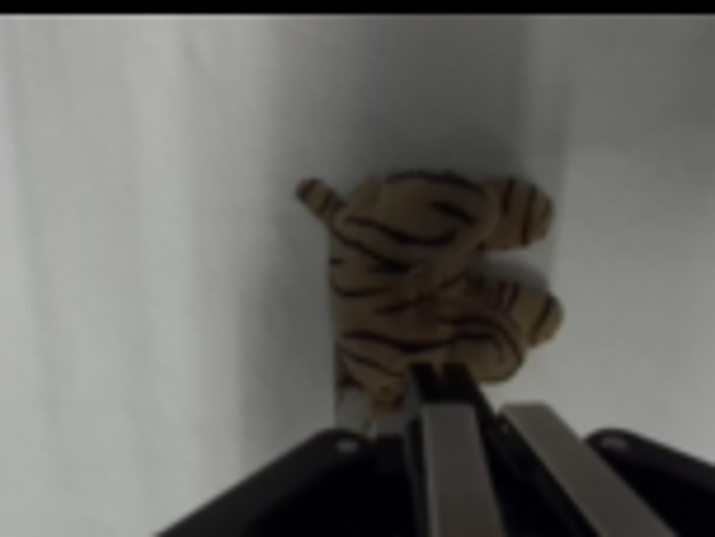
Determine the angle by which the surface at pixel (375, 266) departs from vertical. 63 degrees
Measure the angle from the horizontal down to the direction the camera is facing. 80 degrees
